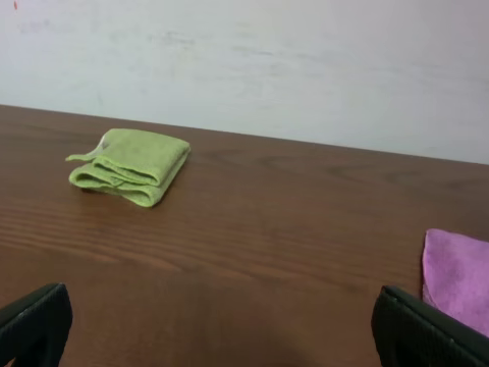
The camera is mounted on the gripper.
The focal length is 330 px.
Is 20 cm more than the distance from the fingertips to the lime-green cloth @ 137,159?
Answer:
No.
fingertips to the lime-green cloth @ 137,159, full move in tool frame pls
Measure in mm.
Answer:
106 to the left / 85 down / 321 forward
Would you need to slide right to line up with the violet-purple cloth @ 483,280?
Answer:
Yes.
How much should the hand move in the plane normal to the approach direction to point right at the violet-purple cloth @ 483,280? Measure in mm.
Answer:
281 to the right / 174 down
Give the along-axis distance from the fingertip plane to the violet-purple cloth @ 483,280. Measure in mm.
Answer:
198
